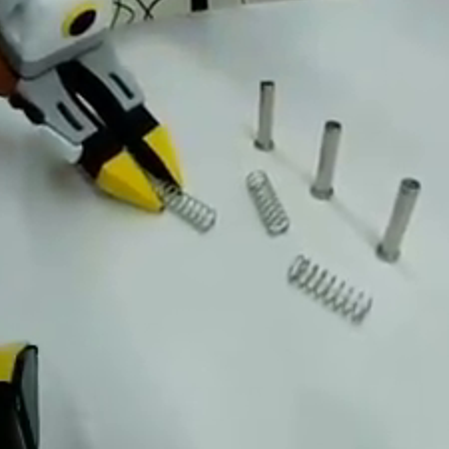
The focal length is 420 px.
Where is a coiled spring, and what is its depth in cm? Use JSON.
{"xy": [322, 284], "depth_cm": 24.0}
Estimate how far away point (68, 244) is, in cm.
25.9
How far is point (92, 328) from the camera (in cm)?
21.1
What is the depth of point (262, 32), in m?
0.59
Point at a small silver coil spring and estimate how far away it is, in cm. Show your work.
Position in the image: (194, 212)
Edges: (157, 187), (214, 225)
Apparent span = √((214 − 157)² + (225 − 187)²) = 69 px
True span ≈ 4.9 cm
Depth = focal length × true span ÷ apparent span = 420 × 4.9 ÷ 69 = 29.8 cm
